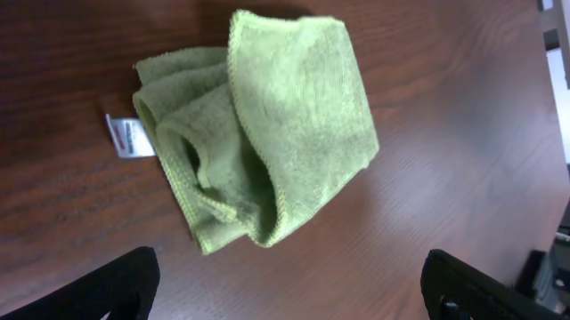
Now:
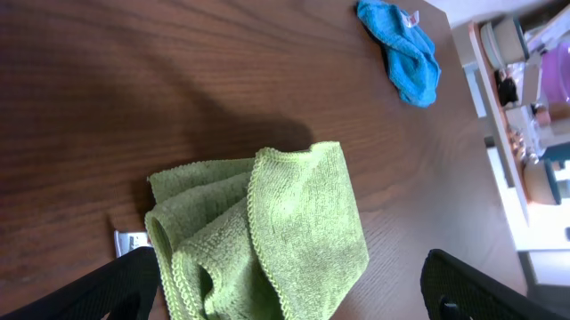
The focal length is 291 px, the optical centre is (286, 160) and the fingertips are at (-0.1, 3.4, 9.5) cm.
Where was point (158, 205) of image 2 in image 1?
[142, 87]
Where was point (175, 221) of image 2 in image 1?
[160, 100]
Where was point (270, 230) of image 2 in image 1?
[261, 111]
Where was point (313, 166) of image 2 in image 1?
[307, 44]
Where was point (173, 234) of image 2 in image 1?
[158, 112]
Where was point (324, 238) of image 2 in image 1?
[327, 125]
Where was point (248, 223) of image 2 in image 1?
[232, 99]
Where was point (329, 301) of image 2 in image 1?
[331, 183]
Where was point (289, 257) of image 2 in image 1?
[284, 139]
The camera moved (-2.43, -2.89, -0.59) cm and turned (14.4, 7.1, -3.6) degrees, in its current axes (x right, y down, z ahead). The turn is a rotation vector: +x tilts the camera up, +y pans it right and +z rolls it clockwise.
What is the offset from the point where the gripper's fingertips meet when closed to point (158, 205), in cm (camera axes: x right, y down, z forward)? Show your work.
Match in image 1: (142, 87)
Lens distortion: small
Without the rotation = (142, 87) rotated by (-14.4, -7.1, 3.6) degrees = (103, 149)
Disparity in y = 149 - 205 = -56 px
Pixels from centre = 149 - 160 = -11 px
Depth = (focal length · move down - pixels from centre · move ahead) / disparity = (291 · (-2.89) - (-11) · (-0.59)) / (-56) = (-840.99 - 6.49) / (-56) = -847.48 / (-56) = 15.1 cm
Right of the camera = (x - centre x) · depth / focal length = (158 - 286) · 15.1 / 291 = -6.6 cm
Down from the camera = (y - centre y) · depth / focal length = (205 - 160) · 15.1 / 291 = 2.3 cm
Offset = (right, down, depth) - fingertips = (-6.6, 2.3, 15.1) - (-0.1, 3.4, 9.5) = (-6.5, -1.1, 5.6) cm
Is that point where the fingertips would close? no
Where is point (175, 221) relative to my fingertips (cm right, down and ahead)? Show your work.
Match in image 1: (160, 100)
Lens distortion: small
Without the rotation = (160, 100) rotated by (-14.4, -7.1, 3.6) degrees = (120, 163)
Disparity in y = 163 - 221 = -58 px
Pixels from centre = 163 - 160 = 3 px
Depth = (focal length · move down - pixels from centre · move ahead) / disparity = (291 · (-2.89) - 3 · (-0.59)) / (-58) = (-840.99 - (-1.77)) / (-58) = -839.22 / (-58) = 14.5 cm
Right of the camera = (x - centre x) · depth / focal length = (175 - 286) · 14.5 / 291 = -5.5 cm
Down from the camera = (y - centre y) · depth / focal length = (221 - 160) · 14.5 / 291 = 3.0 cm
Offset = (right, down, depth) - fingertips = (-5.5, 3.0, 14.5) - (-0.1, 3.4, 9.5) = (-5.4, -0.4, 5.0) cm
Is that point where the fingertips would close? no
